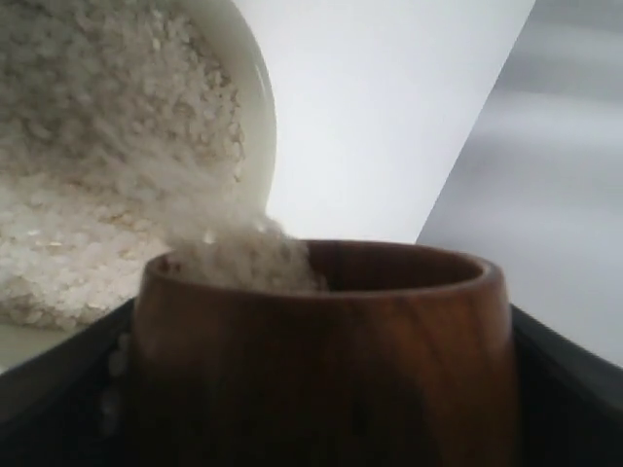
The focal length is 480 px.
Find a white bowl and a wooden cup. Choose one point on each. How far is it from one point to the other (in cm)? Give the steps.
White bowl: at (255, 107), depth ≈ 17.9 cm
Wooden cup: at (321, 359), depth ≈ 6.7 cm
Difference in the image plane ≈ 6.4 cm
Depth difference = 17.9 - 6.7 = 11.2 cm
Straight-line distance = √(difference in the image plane² + depth difference²) = √(6.4² + 11.2²) = 12.9 cm
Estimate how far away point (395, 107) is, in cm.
38.0
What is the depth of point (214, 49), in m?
0.16
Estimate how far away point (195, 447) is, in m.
0.07
